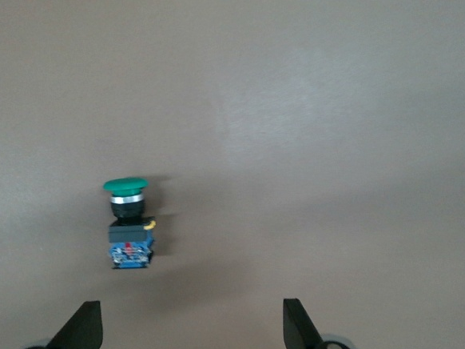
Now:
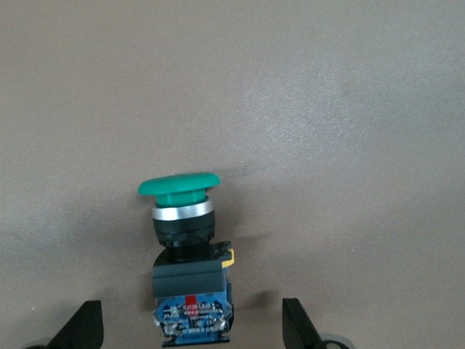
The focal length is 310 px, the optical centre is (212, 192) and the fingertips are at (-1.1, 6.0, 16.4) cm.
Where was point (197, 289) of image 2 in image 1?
[131, 239]
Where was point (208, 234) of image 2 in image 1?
[140, 211]
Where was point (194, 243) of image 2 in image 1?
[130, 216]
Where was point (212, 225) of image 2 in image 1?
[142, 207]
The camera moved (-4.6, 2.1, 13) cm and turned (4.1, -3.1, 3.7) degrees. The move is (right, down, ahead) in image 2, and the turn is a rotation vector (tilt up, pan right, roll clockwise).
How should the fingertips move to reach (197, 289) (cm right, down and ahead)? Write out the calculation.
Match in image 1: (131, 239)
Lens distortion: small
Without the rotation = (131, 239) rotated by (-4.1, 3.1, -3.7) degrees = (152, 266)
Disparity in x = 152 - 197 = -45 px
Pixels from centre = 152 - 212 = -60 px
Depth = (focal length * move right - pixels from centre * move ahead) / disparity = (310 * (-4.6) - (-60) * 13) / (-45) = (-1426 - (-780)) / (-45) = -646 / (-45) = 14.4 cm
Right of the camera = (x - centre x) * depth / focal length = (197 - 212) * 14.4 / 310 = -0.7 cm
Down from the camera = (y - centre y) * depth / focal length = (289 - 192) * 14.4 / 310 = 4.5 cm
Offset = (right, down, depth) - fingertips = (-0.7, 4.5, 14.4) - (-1.1, 6.0, 16.4) = (0.4, -1.5, -2.0) cm
Between the fingers? maybe
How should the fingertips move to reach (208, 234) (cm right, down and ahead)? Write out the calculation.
Match in image 1: (140, 211)
Lens distortion: small
Without the rotation = (140, 211) rotated by (-4.1, 3.1, -3.7) degrees = (159, 237)
Disparity in x = 159 - 208 = -49 px
Pixels from centre = 159 - 212 = -53 px
Depth = (focal length * move right - pixels from centre * move ahead) / disparity = (310 * (-4.6) - (-53) * 13) / (-49) = (-1426 - (-689)) / (-49) = -737 / (-49) = 15.0 cm
Right of the camera = (x - centre x) * depth / focal length = (208 - 212) * 15.0 / 310 = -0.2 cm
Down from the camera = (y - centre y) * depth / focal length = (234 - 192) * 15.0 / 310 = 2.0 cm
Offset = (right, down, depth) - fingertips = (-0.2, 2.0, 15.0) - (-1.1, 6.0, 16.4) = (0.9, -4.0, -1.4) cm
Between the fingers? no
